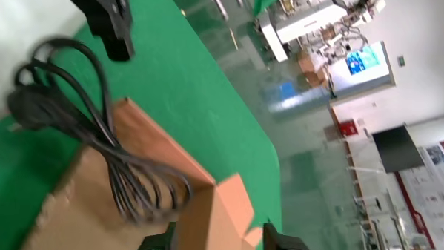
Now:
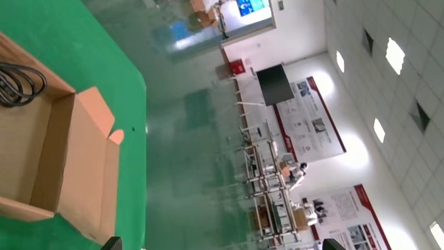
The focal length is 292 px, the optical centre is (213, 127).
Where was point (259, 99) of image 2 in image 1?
[376, 164]
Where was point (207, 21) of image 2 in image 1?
[315, 80]
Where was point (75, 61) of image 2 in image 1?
[209, 134]
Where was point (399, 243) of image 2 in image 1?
out of view
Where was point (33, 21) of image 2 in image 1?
[171, 90]
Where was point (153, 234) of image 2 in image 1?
out of view
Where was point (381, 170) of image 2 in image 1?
out of view
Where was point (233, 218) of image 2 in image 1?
out of view
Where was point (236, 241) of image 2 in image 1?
out of view
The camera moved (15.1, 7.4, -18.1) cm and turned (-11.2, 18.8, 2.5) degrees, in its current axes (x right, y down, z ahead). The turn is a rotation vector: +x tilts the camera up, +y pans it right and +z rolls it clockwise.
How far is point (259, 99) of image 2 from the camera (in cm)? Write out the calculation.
In image 1: (376, 164)
Lens distortion: small
With the camera's turn undone = (376, 164) rotated by (11.2, -18.8, -2.5) degrees = (266, 101)
Shift in x = 266 − 259 = 7 px, too small to triangulate
Estimated depth ≈ 633.7 cm
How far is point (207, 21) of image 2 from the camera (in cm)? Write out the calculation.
In image 1: (315, 80)
Lens distortion: small
With the camera's turn undone = (315, 80) rotated by (11.2, -18.8, -2.5) degrees = (214, 20)
Shift in x = 214 − 207 = 7 px, too small to triangulate
Estimated depth ≈ 569.9 cm
